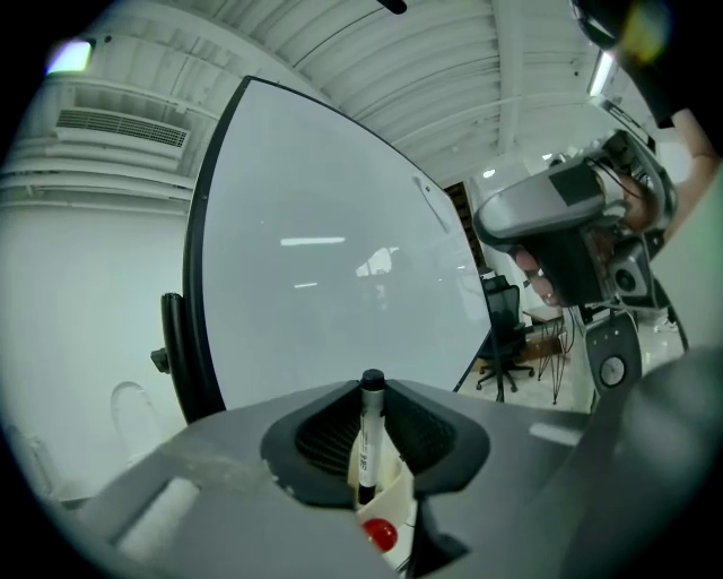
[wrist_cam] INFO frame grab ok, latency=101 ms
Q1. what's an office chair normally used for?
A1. It's for sitting on, usually while working at a desk.

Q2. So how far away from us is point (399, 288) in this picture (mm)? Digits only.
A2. 341

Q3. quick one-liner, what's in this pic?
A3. A fisheye view of a marker between dark gripper fingers, with a big whiteboard behind it in a white room.

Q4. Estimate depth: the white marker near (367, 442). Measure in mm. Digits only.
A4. 100

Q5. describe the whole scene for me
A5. A wide fisheye view shows a white room with a ribbed ceiling and a large black-framed whiteboard in the middle. In front, a marker stands between dark gripper fingers, with a round red object just below it. On the right, a hand holds a grey and black device, with a black office chair behind.

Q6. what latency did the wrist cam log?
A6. 101 ms

